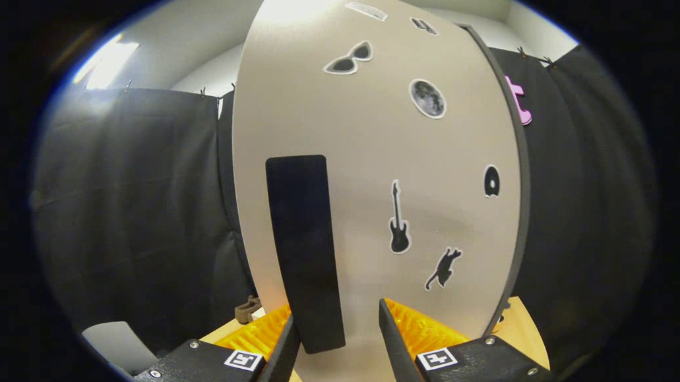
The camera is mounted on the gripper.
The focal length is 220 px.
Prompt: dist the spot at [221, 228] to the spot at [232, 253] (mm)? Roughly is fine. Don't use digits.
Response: One hundred seventy-three millimetres.

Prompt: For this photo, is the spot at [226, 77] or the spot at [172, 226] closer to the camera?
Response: The spot at [172, 226].

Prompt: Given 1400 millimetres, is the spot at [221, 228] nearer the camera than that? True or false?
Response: True.

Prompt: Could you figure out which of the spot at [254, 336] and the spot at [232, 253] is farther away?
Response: The spot at [232, 253].

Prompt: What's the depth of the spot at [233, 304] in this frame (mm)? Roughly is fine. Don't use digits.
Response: Nine hundred ninety millimetres.

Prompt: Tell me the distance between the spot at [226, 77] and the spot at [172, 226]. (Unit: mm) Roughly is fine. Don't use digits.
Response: One thousand one hundred sixty-nine millimetres.

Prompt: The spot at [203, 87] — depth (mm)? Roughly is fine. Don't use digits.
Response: One thousand one hundred sixty-two millimetres.

